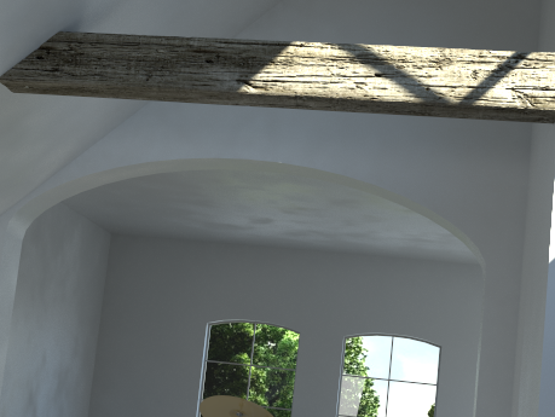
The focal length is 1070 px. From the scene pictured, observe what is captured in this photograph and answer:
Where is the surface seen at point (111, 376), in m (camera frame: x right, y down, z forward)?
(-1.69, 1.72, 10.83)

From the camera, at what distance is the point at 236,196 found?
8462 millimetres

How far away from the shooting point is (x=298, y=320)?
10697mm

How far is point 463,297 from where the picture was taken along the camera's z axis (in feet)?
34.6

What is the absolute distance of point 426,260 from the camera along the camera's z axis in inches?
419

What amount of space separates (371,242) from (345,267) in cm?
87

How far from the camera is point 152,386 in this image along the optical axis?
35.3 ft

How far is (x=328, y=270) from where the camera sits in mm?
10759

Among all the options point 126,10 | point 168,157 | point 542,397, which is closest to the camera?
point 542,397

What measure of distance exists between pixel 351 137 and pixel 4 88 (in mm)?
1857

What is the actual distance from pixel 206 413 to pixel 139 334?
2.82 meters

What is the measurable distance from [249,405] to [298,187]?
1661 millimetres

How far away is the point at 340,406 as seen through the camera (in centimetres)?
1057

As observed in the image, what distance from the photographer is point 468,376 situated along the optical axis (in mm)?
10379

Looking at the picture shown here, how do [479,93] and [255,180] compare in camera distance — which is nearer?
[479,93]

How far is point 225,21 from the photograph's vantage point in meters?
5.62

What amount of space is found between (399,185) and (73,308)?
531 cm

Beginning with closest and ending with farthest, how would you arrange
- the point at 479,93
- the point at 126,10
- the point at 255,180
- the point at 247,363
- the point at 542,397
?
the point at 542,397, the point at 479,93, the point at 126,10, the point at 255,180, the point at 247,363

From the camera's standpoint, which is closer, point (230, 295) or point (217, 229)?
point (217, 229)

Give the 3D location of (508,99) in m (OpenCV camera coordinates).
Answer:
(0.91, -0.43, 4.31)

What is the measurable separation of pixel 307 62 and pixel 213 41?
1.35 ft

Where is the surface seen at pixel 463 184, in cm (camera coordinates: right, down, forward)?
(95, -12, 554)

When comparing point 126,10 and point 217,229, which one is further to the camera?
point 217,229
